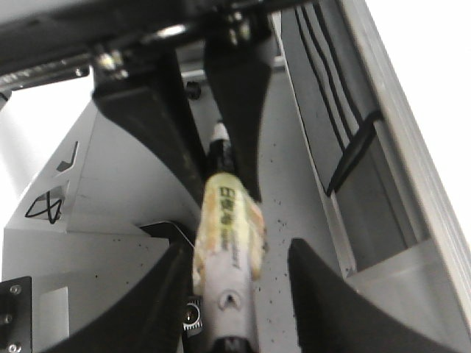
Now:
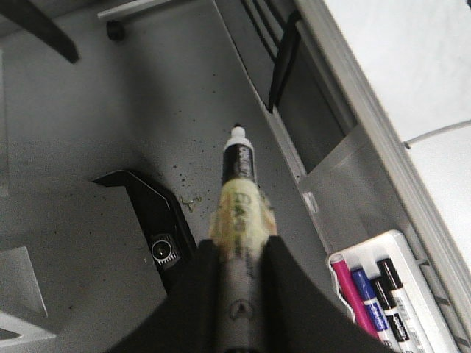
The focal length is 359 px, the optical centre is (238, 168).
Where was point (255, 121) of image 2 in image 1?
[309, 200]
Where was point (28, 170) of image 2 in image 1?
[85, 204]
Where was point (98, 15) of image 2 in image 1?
[181, 77]
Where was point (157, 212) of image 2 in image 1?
hidden
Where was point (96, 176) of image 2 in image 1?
[144, 222]
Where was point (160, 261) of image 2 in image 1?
[185, 326]
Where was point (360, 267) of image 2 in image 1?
out of view
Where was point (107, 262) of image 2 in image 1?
hidden
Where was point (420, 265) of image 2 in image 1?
out of view
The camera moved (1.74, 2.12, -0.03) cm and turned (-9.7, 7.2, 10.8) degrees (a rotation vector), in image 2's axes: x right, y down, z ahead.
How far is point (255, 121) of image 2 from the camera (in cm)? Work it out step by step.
Match in image 1: (309, 200)
Lens distortion: small
Without the rotation = (309, 200) rotated by (9.7, -7.2, -10.8) degrees = (262, 130)
Parallax in y = 130 - 121 = 9 px, too small to triangulate
Depth ≈ 113.8 cm
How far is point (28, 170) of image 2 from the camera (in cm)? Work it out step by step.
Match in image 1: (85, 204)
Lens distortion: small
Without the rotation = (85, 204) rotated by (9.7, -7.2, -10.8) degrees = (35, 178)
Parallax in y = 178 - 170 = 8 px, too small to triangulate
Depth ≈ 110.2 cm
